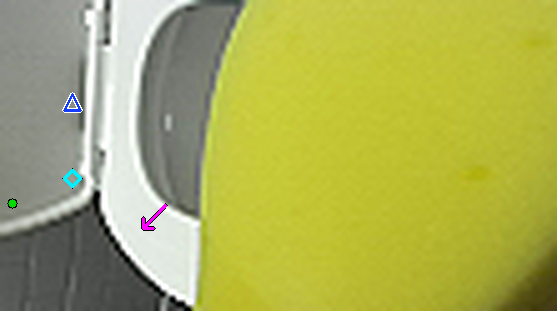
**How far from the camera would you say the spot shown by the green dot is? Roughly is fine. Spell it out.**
Five hundred eighteen millimetres.

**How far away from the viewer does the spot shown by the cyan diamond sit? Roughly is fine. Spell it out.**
Five hundred fifty-three millimetres.

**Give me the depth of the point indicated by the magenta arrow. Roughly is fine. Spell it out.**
Four hundred eighty-nine millimetres.

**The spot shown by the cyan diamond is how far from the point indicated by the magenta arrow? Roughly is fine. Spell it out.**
One hundred thirty-six millimetres.

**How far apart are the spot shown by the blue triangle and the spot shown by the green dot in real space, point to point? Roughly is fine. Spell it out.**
One hundred thirty-eight millimetres.

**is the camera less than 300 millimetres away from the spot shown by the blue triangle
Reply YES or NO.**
NO.

